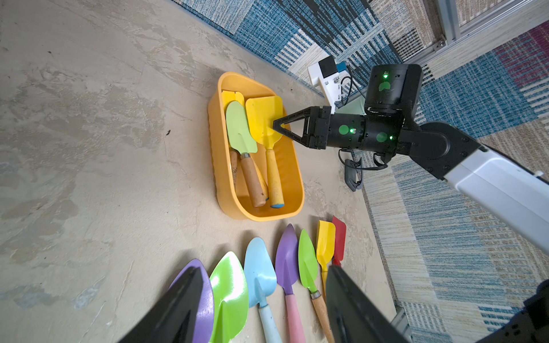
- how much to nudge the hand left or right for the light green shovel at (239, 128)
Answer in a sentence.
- The side-to-side move that centers the gripper on the light green shovel at (239, 128) is 4.5cm to the left.
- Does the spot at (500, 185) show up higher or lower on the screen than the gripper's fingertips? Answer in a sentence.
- In the photo, the spot at (500, 185) appears higher than the gripper's fingertips.
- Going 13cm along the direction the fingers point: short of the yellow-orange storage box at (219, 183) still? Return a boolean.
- True
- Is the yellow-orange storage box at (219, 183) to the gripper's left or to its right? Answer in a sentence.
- To bring the tool in line with the yellow-orange storage box at (219, 183), nudge it left.
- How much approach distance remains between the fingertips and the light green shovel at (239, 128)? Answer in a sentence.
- In the pointing direction, the distance still to close between the jaws and the light green shovel at (239, 128) is 27.1cm.
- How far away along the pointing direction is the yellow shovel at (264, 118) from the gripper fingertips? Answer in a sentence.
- The approach depth from the fingertips to the yellow shovel at (264, 118) is about 30.4cm.
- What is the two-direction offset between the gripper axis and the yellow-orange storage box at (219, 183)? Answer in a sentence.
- The alignment correction needed for the yellow-orange storage box at (219, 183) in the gripper's own frame is 7.0cm to the left and 6.8cm down.
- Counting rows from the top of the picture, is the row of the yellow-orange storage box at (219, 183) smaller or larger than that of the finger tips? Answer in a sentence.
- The row number is smaller for the yellow-orange storage box at (219, 183).
